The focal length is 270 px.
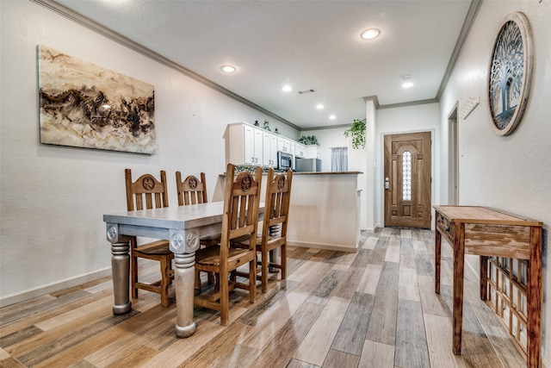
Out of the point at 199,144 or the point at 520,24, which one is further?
the point at 199,144

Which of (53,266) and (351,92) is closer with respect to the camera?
(53,266)

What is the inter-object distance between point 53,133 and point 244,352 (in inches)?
93.3

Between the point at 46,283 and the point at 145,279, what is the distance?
2.50 ft

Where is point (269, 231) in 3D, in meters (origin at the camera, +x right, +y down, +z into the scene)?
(-0.06, 0.50, 2.85)

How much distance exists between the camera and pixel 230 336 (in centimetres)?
163

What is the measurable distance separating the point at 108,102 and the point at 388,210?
5.12 metres

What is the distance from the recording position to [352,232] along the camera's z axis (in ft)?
11.7

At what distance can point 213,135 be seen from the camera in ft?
14.2

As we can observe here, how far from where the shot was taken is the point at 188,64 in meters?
3.54

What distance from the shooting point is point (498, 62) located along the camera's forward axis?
1901 mm

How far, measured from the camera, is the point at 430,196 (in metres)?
5.21

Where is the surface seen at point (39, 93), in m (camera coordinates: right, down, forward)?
(-1.97, -0.75, 2.23)

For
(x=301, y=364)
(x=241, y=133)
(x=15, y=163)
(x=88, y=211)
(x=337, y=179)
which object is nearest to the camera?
(x=301, y=364)

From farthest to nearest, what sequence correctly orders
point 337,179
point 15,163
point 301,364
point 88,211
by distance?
point 337,179 → point 88,211 → point 15,163 → point 301,364

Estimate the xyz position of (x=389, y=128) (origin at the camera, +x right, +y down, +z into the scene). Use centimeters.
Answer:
(232, -112, 543)

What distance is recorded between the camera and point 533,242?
133 centimetres

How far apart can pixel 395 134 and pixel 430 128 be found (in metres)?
0.62

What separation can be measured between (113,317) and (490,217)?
2.51 meters

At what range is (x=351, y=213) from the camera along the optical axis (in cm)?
358

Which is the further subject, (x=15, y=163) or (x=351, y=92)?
(x=351, y=92)

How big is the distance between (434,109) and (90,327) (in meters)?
5.90

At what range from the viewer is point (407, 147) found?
17.6 feet
